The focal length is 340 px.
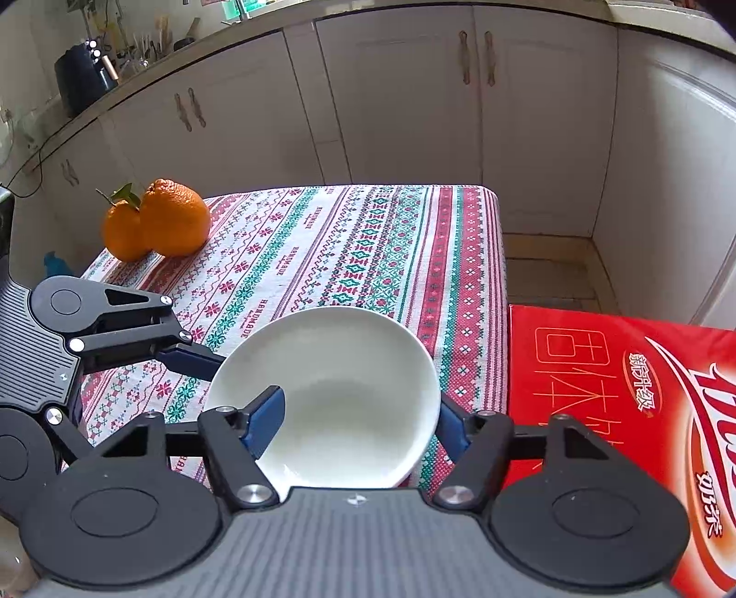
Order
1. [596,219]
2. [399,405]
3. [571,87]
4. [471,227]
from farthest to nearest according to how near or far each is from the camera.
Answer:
[596,219] → [571,87] → [471,227] → [399,405]

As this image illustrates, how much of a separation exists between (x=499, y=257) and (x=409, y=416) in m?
0.184

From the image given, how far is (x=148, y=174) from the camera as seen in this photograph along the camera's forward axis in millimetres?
1044

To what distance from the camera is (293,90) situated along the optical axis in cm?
76.5

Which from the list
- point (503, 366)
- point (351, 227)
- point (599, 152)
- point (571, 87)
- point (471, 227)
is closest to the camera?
point (503, 366)

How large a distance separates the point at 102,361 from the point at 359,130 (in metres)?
0.885

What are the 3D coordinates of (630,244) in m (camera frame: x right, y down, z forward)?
(0.670, -0.174, 0.626)

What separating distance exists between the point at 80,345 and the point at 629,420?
1.001ft

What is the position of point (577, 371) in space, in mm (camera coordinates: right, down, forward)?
(147, 37, 191)

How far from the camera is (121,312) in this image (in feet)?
0.486

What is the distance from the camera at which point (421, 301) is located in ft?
0.810

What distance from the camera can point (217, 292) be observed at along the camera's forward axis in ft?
0.980

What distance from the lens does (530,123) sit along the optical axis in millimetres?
691

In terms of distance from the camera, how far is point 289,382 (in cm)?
16.9

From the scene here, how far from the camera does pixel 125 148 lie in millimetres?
956

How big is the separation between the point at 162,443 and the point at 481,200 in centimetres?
34.4

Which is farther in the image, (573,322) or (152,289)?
(152,289)

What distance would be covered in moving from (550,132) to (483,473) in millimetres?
938

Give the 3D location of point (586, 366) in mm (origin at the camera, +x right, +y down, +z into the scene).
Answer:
(155, 34, 192)

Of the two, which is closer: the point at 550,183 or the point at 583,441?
the point at 583,441

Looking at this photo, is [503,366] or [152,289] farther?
[152,289]

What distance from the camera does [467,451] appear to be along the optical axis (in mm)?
73

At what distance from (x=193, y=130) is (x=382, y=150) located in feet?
1.994
